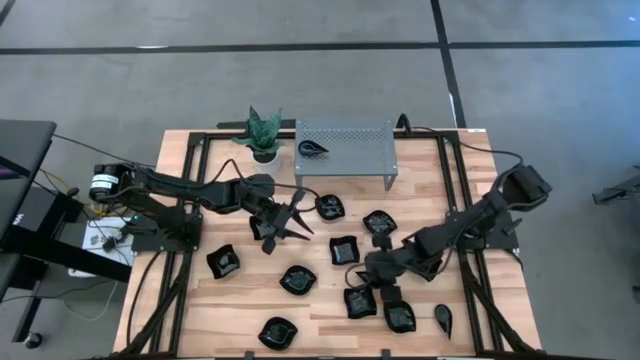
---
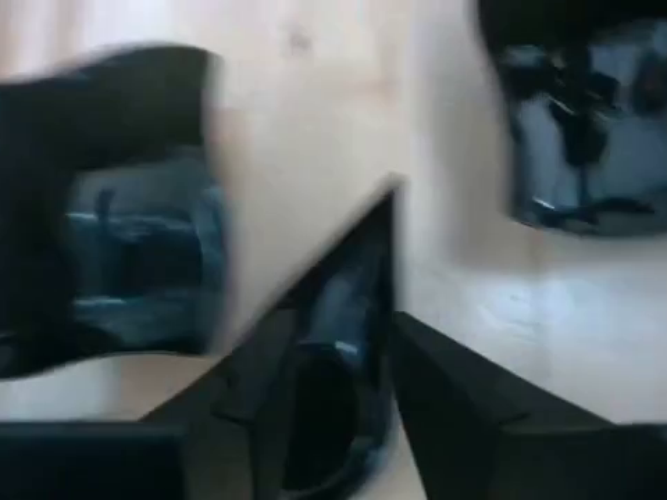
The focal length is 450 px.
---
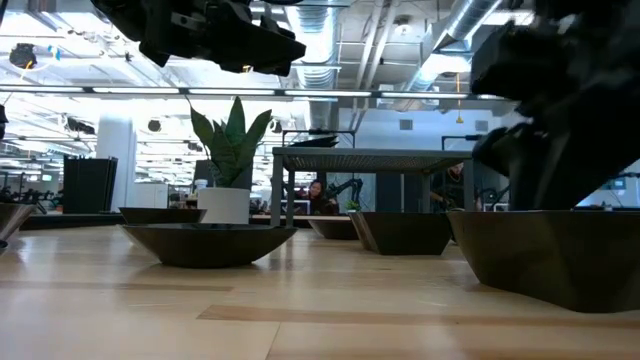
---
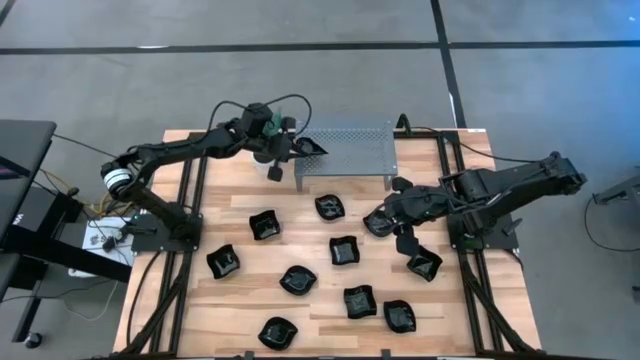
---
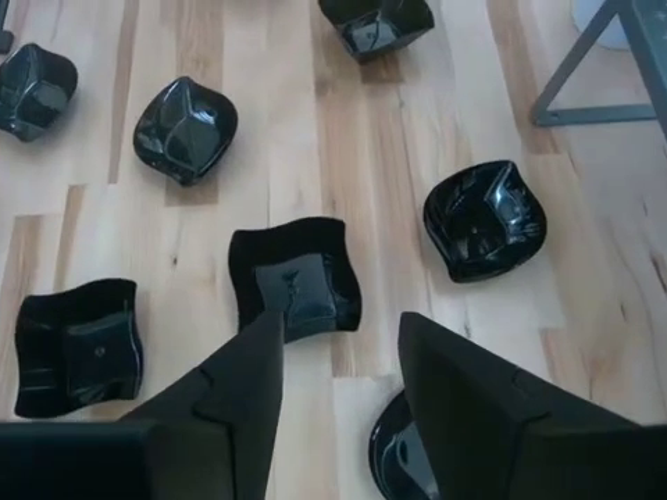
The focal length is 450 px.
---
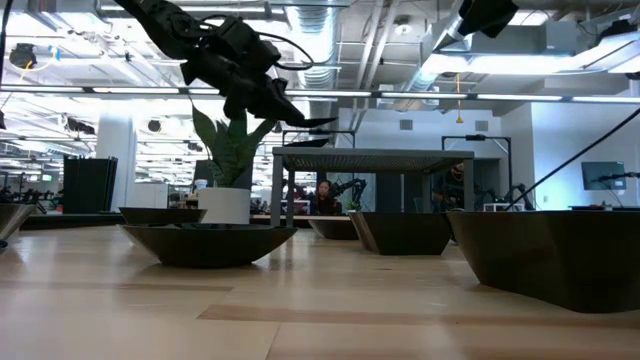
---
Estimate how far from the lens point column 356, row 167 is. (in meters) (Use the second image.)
0.146 m
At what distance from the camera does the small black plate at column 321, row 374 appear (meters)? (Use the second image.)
0.104 m
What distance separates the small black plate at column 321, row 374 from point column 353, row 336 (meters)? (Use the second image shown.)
0.011 m
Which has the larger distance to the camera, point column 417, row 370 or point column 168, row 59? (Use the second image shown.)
point column 168, row 59
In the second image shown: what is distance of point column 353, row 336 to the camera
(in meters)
0.107 m
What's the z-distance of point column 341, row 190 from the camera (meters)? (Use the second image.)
0.145 m
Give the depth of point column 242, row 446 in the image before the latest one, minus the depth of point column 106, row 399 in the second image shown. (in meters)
-0.074 m
